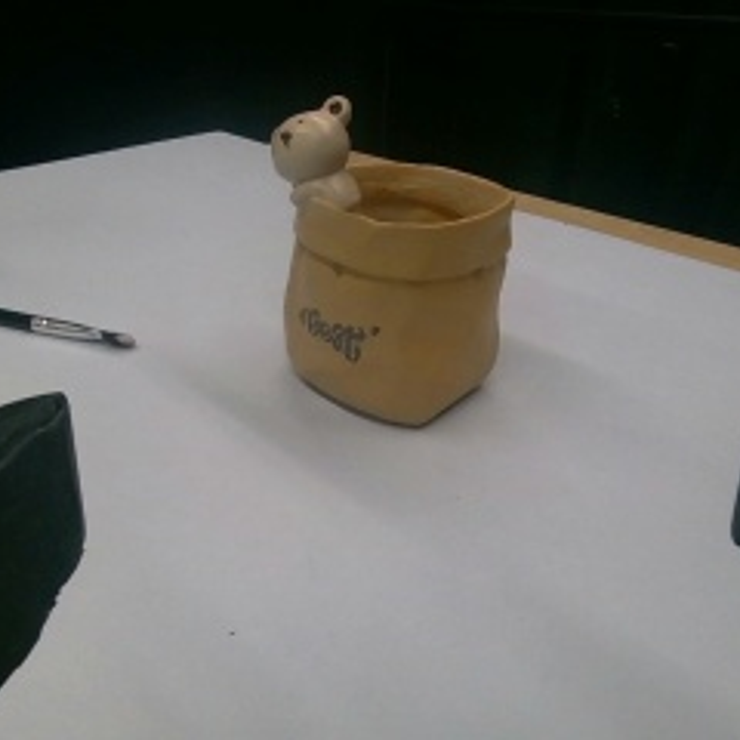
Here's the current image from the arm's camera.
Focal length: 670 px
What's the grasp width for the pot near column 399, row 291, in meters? 0.076 m
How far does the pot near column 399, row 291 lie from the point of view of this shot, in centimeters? 21.8 cm
